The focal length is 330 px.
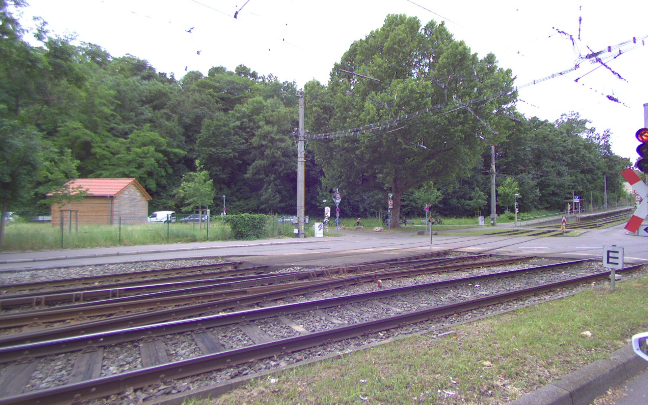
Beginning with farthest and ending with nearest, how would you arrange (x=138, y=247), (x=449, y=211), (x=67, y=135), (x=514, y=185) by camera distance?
(x=449, y=211) → (x=514, y=185) → (x=67, y=135) → (x=138, y=247)

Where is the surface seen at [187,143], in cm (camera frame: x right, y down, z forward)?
(-2413, -1019, 5764)

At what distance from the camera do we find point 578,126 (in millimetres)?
78237

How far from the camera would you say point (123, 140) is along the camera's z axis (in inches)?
2084

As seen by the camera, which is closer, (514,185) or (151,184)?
(151,184)

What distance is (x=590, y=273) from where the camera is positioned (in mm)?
8739

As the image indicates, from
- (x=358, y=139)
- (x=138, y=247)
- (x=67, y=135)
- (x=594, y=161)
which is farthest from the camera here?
(x=594, y=161)

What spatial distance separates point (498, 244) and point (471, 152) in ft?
74.8

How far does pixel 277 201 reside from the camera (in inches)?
1956

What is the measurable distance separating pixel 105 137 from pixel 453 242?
2104 inches

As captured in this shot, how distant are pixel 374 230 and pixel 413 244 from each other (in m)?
15.2

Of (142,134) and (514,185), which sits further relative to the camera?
(514,185)

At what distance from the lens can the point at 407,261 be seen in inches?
456

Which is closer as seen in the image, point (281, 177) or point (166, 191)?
point (166, 191)

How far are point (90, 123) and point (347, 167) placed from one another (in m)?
41.1

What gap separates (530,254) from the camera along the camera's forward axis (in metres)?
13.1

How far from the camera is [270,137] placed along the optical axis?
5405cm

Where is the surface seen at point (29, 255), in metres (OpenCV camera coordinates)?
(-12.62, 2.08, 14.11)

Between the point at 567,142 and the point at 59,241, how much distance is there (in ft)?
275

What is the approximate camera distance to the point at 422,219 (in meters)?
50.6

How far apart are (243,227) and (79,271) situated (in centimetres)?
1392

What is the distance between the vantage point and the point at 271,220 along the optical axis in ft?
84.0

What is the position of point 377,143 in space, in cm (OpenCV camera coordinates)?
(493, -569, 3223)
